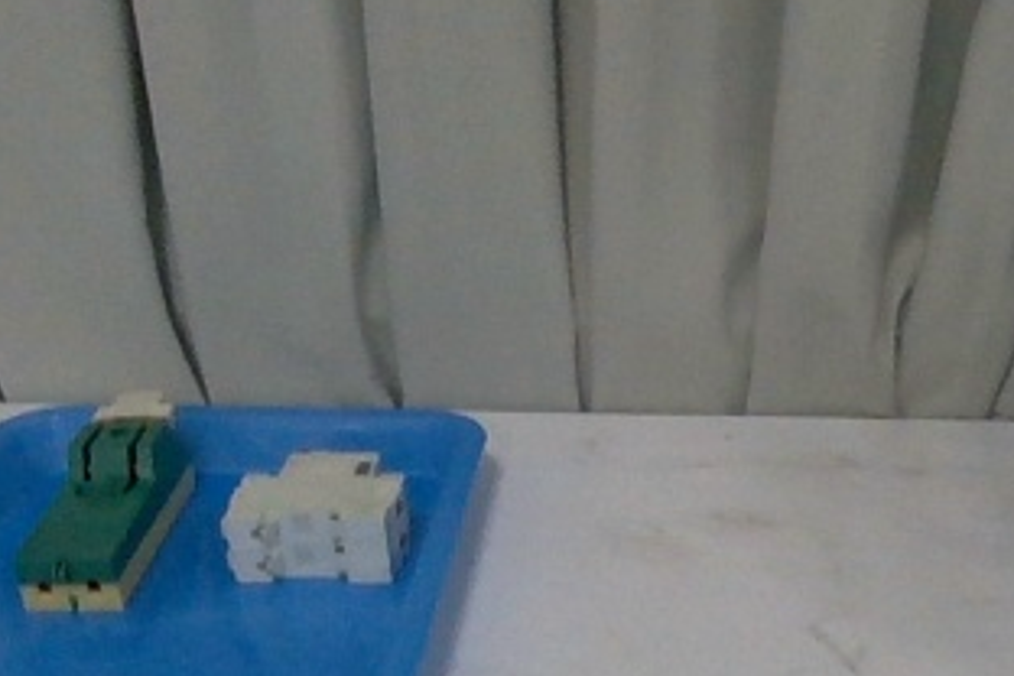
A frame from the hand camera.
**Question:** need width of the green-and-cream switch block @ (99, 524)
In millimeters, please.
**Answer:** 53 millimeters

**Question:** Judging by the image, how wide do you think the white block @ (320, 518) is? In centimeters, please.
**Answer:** 8 centimeters

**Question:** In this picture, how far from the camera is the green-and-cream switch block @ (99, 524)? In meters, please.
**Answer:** 0.58 meters

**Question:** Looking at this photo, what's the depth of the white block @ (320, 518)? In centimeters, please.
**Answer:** 58 centimeters

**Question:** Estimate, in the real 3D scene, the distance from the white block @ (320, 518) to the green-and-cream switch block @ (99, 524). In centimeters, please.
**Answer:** 10 centimeters

